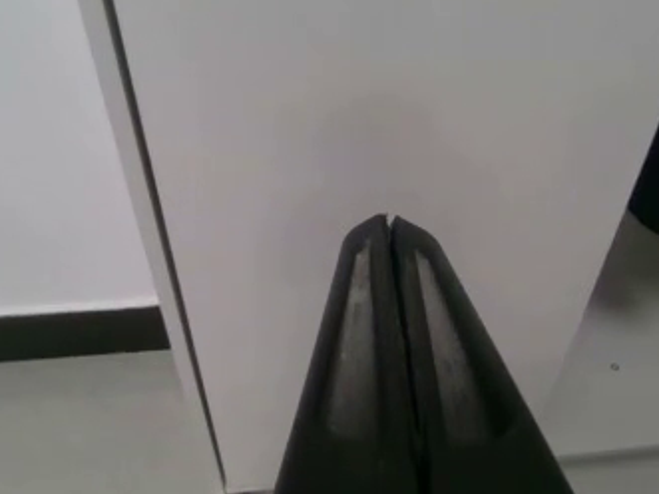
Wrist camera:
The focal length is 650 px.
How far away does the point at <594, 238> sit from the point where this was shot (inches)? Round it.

15 in

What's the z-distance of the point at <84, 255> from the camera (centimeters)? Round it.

71 cm

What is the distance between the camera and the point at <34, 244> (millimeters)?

695 mm

